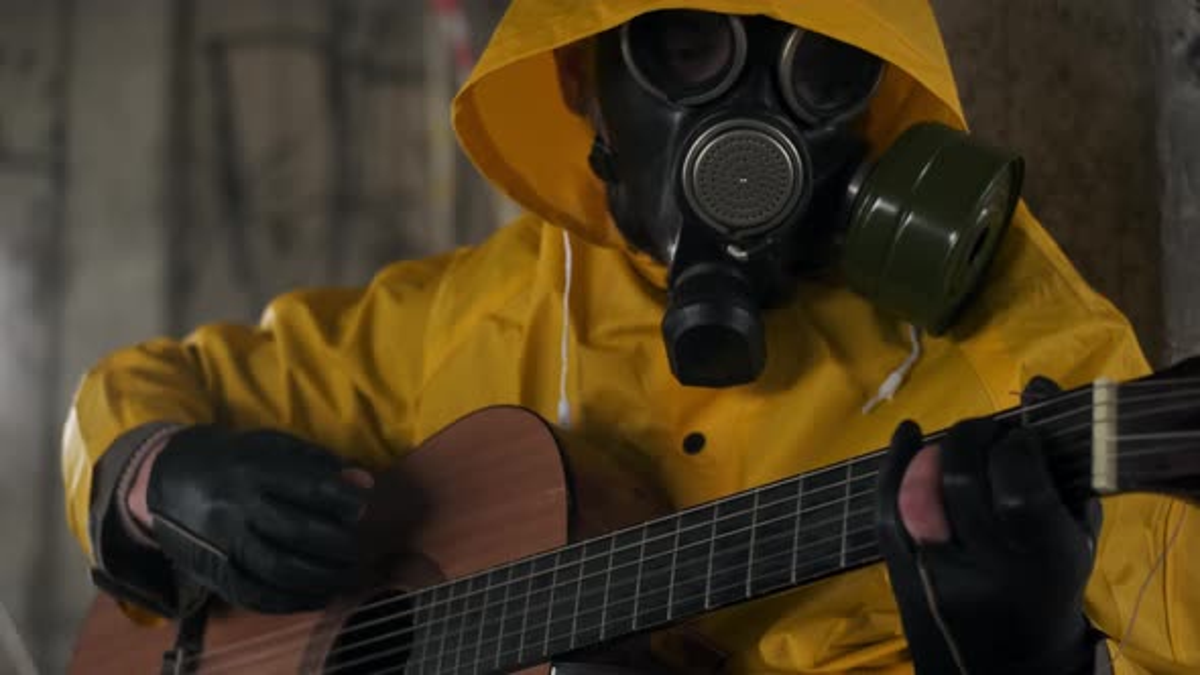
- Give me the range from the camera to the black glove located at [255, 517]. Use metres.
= 1.69
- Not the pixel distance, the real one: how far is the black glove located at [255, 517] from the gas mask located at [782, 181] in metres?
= 0.42
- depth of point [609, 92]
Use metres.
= 1.71
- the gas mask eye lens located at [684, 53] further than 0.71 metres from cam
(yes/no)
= Yes
